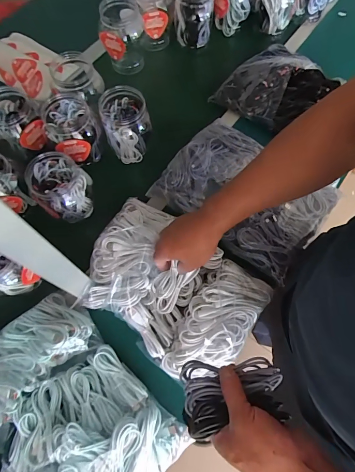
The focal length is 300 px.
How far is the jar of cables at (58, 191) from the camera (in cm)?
61.4
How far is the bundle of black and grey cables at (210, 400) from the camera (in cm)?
35.5
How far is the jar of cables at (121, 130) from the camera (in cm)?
67.9
